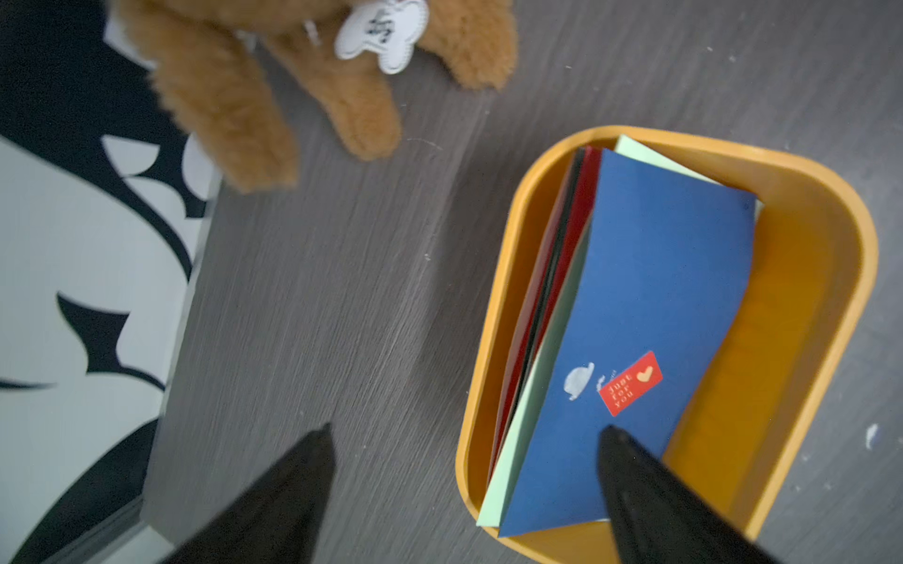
* **the blue envelope at (669, 253) vertical alignment error from the gripper axis, hand camera (metres; positive means up):** 0.024
* **lateral correction for the storage box at (750, 412):** right
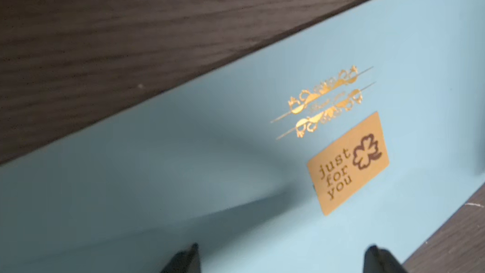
* **the light blue envelope at (36, 247) vertical alignment error from the gripper axis, hand camera (metres; use signs: + is up):** 0.024
* **lateral correction for the light blue envelope at (36, 247):** left
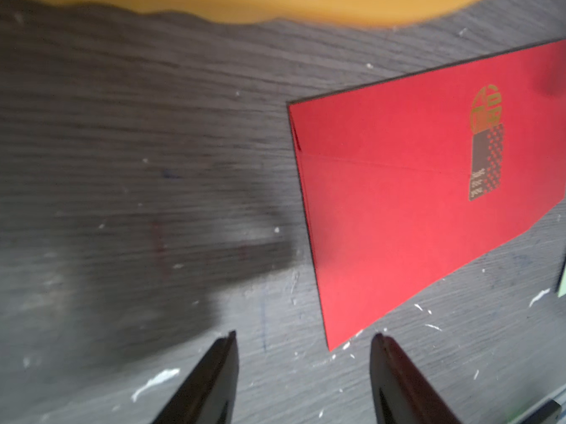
* **the red envelope at (435, 155) vertical alignment error from the gripper axis, hand camera (metres; count up as positive):** 0.044
* **lateral correction for the red envelope at (435, 155):** right
